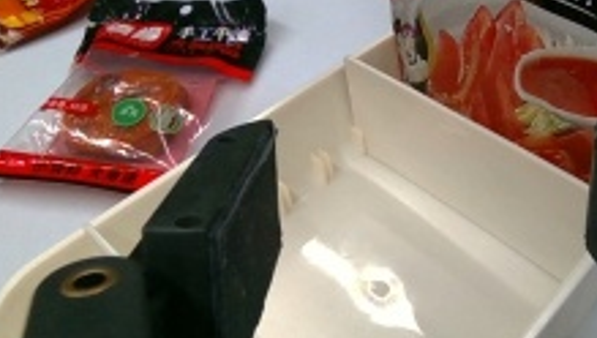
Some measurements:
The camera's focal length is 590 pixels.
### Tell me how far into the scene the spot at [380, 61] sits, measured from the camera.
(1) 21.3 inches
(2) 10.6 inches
(2)

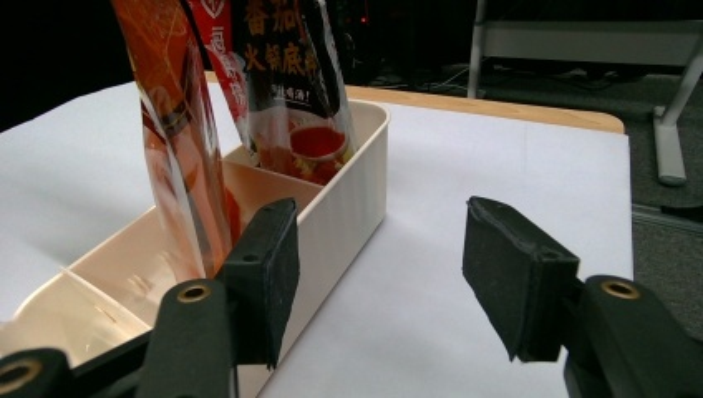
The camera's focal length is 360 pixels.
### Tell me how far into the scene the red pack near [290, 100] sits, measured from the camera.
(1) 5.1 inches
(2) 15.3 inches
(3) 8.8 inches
(3)

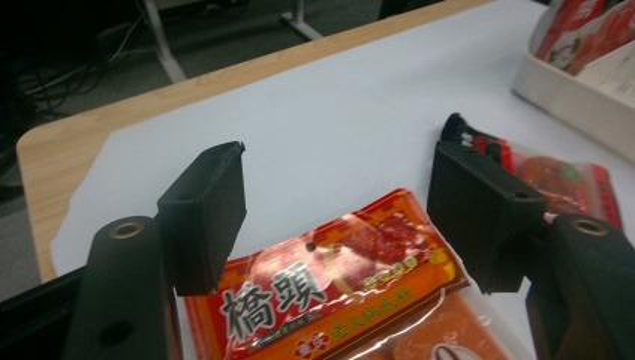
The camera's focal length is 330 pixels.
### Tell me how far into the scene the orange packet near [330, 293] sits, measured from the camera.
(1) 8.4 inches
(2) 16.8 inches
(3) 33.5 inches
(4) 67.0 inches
(1)

